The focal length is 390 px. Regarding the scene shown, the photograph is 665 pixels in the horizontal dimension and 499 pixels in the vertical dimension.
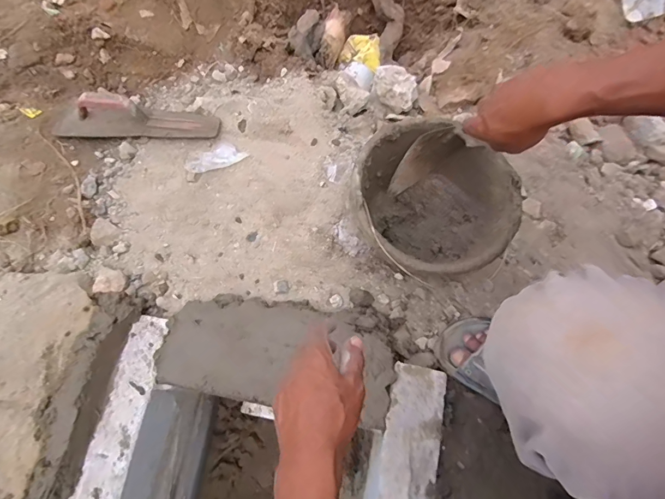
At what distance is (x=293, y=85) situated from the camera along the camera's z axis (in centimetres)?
83.2

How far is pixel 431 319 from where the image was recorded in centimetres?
63.8

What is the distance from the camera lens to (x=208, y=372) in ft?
1.87

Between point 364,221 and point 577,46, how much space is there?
2.467 ft

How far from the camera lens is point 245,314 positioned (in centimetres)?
60.8

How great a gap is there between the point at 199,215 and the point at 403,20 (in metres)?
0.86

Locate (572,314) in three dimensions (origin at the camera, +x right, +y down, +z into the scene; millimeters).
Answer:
(128, 35, 213)

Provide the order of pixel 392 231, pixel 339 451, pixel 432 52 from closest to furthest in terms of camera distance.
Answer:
1. pixel 339 451
2. pixel 392 231
3. pixel 432 52

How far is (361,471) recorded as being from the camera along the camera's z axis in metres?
0.75

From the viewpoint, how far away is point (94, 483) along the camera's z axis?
1.742ft

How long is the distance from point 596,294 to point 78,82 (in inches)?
36.46

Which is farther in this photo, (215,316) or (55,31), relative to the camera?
(55,31)

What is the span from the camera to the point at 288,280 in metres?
0.65

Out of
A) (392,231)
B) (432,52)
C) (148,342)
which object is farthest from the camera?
(432,52)

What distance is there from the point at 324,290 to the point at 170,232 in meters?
0.28

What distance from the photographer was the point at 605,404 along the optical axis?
18.9 cm

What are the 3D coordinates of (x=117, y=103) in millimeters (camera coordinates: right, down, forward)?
(-391, -264, 698)

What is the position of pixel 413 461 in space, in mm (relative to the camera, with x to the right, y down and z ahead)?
(107, 284, 528)

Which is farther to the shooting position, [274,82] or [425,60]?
[425,60]

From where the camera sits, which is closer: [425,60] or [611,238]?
[611,238]

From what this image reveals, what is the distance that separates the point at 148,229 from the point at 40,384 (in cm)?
27.6

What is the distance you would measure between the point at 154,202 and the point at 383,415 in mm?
520

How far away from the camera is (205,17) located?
33.91 inches
